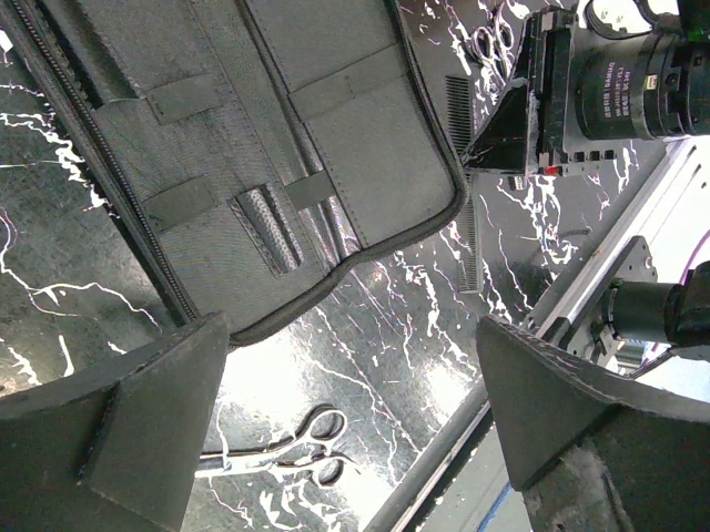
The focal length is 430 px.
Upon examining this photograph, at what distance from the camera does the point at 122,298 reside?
230 millimetres

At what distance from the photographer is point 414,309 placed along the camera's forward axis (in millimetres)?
337

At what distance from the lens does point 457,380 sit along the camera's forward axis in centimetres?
36.2

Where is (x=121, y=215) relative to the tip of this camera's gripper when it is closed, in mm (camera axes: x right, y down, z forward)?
(-114, -46, 63)

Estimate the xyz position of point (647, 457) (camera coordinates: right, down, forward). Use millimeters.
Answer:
(43, 28, 63)

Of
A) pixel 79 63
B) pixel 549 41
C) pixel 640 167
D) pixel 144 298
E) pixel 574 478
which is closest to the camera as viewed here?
pixel 574 478

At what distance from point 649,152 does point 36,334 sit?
2.128 feet

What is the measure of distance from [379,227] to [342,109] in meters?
0.082

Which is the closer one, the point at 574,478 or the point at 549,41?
the point at 574,478

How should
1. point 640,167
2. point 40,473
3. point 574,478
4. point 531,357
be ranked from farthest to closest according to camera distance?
point 640,167
point 531,357
point 574,478
point 40,473

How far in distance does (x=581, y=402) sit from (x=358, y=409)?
244 millimetres

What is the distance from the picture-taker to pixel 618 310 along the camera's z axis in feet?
1.475

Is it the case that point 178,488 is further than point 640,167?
No

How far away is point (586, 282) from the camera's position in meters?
0.463

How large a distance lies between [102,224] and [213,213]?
0.056m

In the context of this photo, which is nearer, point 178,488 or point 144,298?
point 178,488

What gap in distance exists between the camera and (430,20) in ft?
1.133

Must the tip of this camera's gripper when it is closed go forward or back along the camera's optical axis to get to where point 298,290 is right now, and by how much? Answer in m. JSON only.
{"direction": "forward", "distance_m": 0.124}

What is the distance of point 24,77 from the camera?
0.208m

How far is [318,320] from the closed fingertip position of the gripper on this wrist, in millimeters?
146

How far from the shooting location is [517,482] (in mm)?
113

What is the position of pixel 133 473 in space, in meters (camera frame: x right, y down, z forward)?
(-0.045, 0.042, 0.087)

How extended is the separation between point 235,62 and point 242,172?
65 millimetres

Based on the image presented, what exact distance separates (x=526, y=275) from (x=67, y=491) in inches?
15.81

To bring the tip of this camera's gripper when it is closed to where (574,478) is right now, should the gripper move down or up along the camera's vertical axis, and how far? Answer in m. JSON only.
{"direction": "down", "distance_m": 0.022}

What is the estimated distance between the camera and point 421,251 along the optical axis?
34.0 cm

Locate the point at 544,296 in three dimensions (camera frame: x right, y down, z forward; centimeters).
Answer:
(18.6, 2.6, 42.7)
